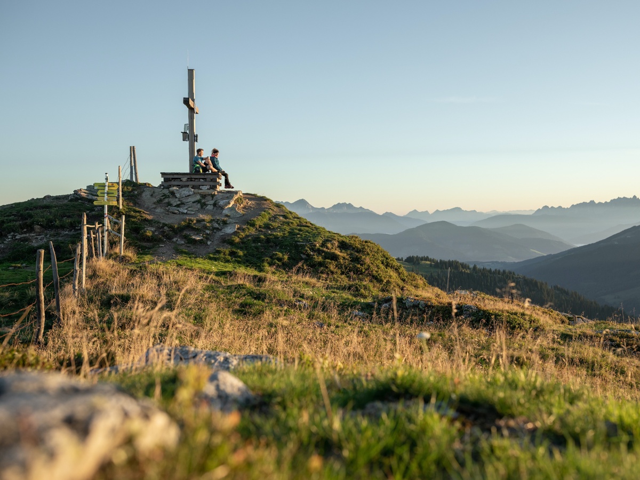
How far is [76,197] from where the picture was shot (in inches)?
1084

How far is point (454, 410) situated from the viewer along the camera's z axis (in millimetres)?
3141

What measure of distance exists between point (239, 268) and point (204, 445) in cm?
1924

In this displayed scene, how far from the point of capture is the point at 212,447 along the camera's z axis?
2023 millimetres

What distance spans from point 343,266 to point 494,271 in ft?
176

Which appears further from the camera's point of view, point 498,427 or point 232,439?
point 498,427

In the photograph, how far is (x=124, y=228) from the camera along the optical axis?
68.0 feet

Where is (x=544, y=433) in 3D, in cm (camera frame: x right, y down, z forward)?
(168, 144, 301)

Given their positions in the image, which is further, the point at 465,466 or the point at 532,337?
the point at 532,337

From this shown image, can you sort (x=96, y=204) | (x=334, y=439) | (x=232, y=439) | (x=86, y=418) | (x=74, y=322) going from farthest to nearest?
(x=96, y=204)
(x=74, y=322)
(x=334, y=439)
(x=232, y=439)
(x=86, y=418)

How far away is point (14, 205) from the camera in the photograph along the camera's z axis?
1053 inches

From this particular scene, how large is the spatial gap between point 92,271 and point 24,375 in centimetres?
1508

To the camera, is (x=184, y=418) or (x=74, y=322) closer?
(x=184, y=418)

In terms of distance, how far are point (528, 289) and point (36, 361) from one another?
243ft

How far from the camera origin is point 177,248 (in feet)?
72.3

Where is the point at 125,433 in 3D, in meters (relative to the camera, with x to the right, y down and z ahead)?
(-0.86, 0.85, 1.78)

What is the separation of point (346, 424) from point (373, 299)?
1477 centimetres

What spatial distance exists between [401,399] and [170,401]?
1774mm

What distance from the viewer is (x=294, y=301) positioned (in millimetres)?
14688

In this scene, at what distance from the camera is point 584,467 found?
89.1 inches

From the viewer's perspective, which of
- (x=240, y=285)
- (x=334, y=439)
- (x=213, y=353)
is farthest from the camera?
(x=240, y=285)

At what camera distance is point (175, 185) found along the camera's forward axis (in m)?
28.6

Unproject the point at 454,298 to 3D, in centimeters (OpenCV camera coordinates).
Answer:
(587, 256, 1769)
